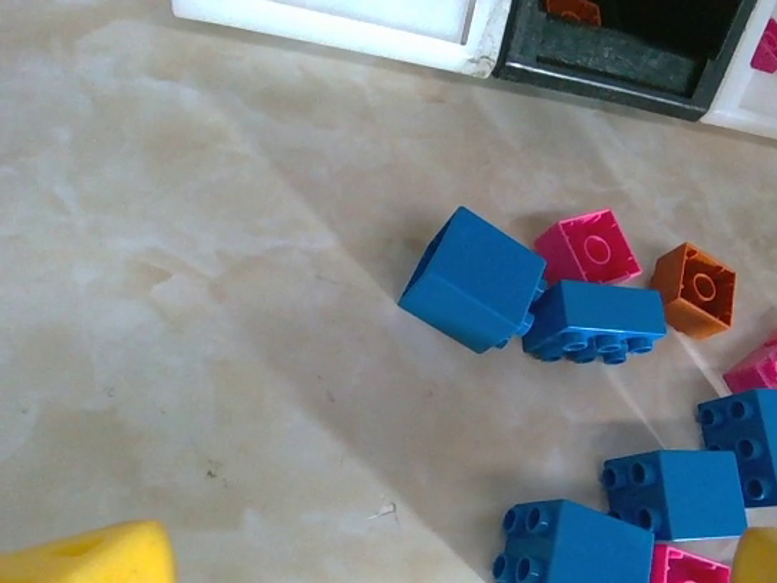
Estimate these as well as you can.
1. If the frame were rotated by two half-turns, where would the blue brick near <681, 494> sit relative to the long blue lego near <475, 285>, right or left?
Right
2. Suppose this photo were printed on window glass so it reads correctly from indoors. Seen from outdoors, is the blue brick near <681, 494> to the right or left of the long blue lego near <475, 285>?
Left
